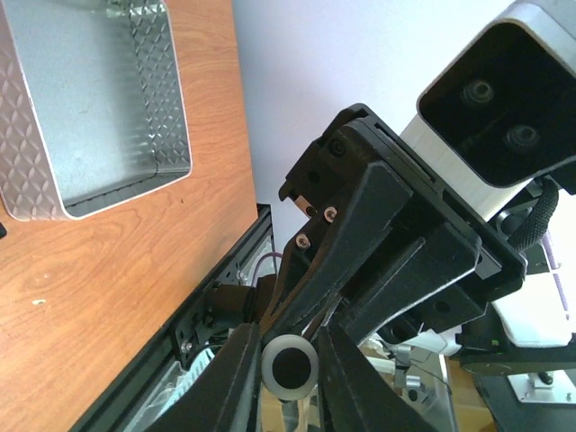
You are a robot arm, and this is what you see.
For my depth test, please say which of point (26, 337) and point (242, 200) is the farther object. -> point (242, 200)
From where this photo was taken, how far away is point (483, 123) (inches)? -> about 4.3 inches
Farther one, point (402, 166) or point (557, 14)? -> point (402, 166)
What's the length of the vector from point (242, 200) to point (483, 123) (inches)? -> about 21.9 inches
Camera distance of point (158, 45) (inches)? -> about 14.2 inches
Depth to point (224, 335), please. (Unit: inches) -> about 20.5 inches
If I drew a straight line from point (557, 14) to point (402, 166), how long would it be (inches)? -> about 2.4 inches
